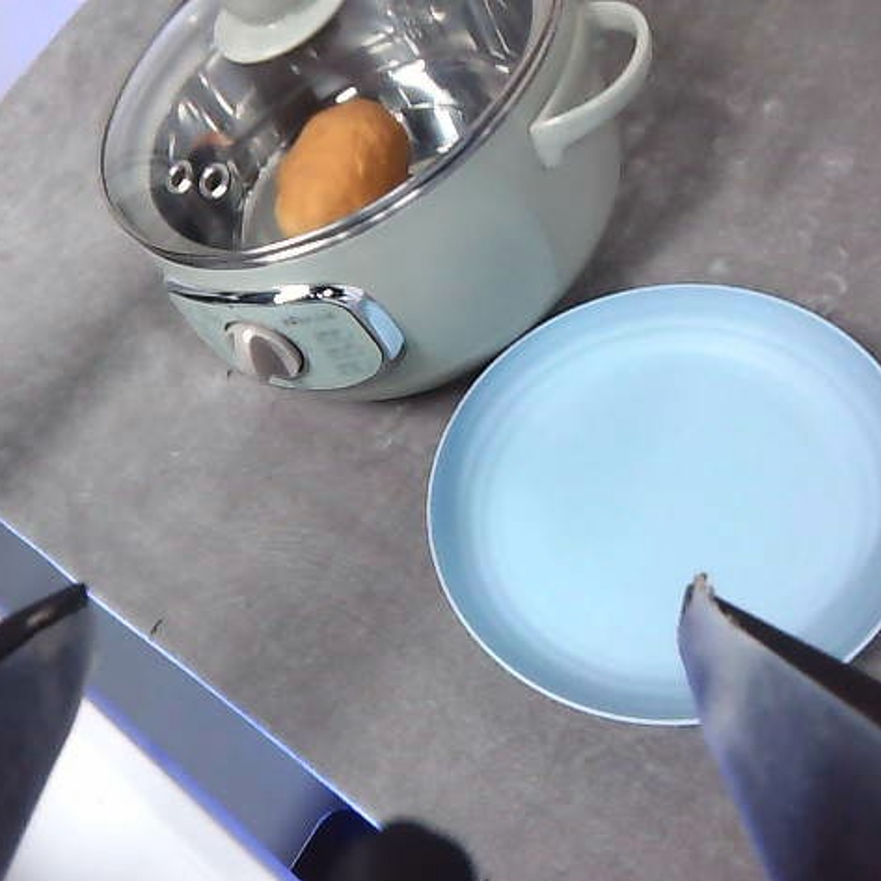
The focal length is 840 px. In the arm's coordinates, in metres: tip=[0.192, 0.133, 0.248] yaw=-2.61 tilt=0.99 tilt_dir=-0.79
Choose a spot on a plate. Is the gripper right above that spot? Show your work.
Plate: pixel (675, 492)
Going straight down, the gripper lands at: (608, 834)
Error right in the picture: about 0.048 m
Error up in the picture: about 0.133 m
Picture right, in the arm's axes = (cos(yaw), sin(yaw)) = (cos(-2.61), sin(-2.61)) = (-0.862, -0.507)
Picture up, in the arm's axes = (-sin(yaw), cos(yaw)) = (0.507, -0.862)
Move = error right * picture right + error up * picture up = 0.048 * (-0.862, -0.507) + 0.133 * (0.507, -0.862) = (0.026, -0.139) m
Target = tip + move = (0.192, 0.133) + (0.026, -0.139) = (0.218, -0.006) m
Length of the move = sqrt(0.026^2 + (-0.139)^2) = 0.141 m
Lined up (within 0.02 m)? 0.141 >= 0.02, so no
